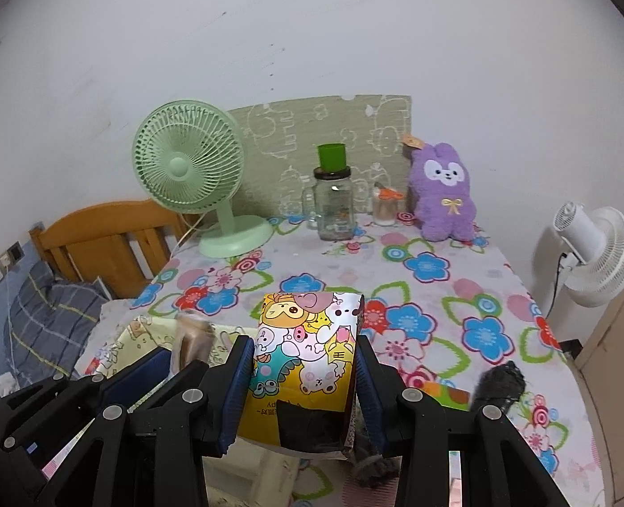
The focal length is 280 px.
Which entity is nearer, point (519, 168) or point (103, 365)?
point (103, 365)

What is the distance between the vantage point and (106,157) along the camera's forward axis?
62.7 centimetres

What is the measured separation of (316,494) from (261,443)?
0.538 feet

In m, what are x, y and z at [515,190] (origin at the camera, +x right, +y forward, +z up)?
(0.549, 0.578, 0.179)

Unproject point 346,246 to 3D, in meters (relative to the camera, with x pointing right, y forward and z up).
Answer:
(0.068, 0.534, 0.015)

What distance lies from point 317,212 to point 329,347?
44.0 cm

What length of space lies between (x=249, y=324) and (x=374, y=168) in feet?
1.472

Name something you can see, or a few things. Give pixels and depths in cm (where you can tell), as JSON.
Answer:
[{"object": "floral tablecloth", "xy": [437, 288], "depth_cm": 39.7}, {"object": "bin", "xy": [148, 338], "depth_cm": 26.2}, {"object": "colourful cartoon-print tissue pack", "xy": [308, 347], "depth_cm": 10.8}, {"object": "white fan", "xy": [593, 253]}]

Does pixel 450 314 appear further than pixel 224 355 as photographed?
Yes

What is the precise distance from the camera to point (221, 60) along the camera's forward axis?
1.633 feet

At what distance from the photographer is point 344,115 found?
1.826 ft

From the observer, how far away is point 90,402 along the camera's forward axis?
80 mm

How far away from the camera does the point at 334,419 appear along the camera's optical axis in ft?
0.289

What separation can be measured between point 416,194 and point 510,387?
1.429 feet

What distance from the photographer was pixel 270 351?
109 millimetres

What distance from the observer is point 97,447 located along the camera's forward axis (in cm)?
4.4

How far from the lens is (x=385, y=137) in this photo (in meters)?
0.572

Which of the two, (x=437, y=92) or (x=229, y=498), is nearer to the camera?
(x=229, y=498)
